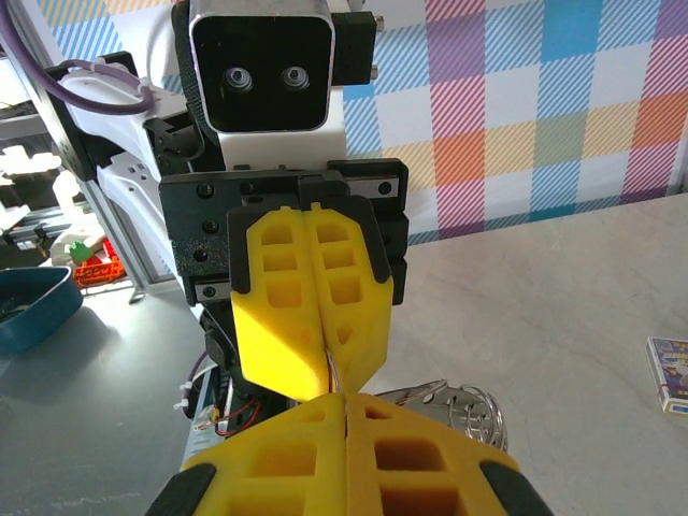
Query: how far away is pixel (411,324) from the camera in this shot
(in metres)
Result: Looking through the camera, pixel (411,324) is about 0.579 m away.
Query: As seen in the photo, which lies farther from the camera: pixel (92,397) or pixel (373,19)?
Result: Of pixel (92,397) and pixel (373,19), the one sitting further away is pixel (92,397).
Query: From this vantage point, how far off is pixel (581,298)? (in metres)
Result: The photo places pixel (581,298) at a depth of 0.560 m.
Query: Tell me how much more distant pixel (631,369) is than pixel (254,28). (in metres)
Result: The difference in camera distance, pixel (631,369) minus pixel (254,28), is 0.338 m.
